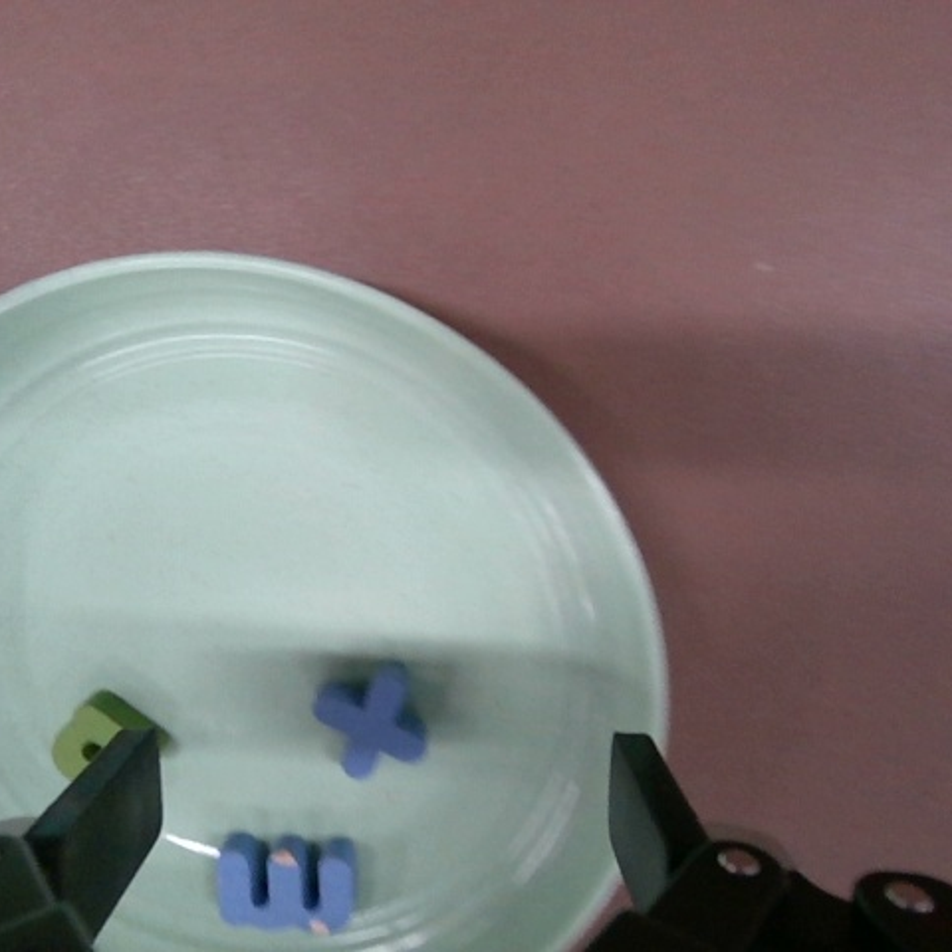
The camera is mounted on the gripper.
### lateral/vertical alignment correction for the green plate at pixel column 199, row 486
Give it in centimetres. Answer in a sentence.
You'd go 4.6 centimetres to the left and 5.9 centimetres up.

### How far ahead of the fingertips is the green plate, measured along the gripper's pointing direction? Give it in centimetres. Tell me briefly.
About 2.8 centimetres.

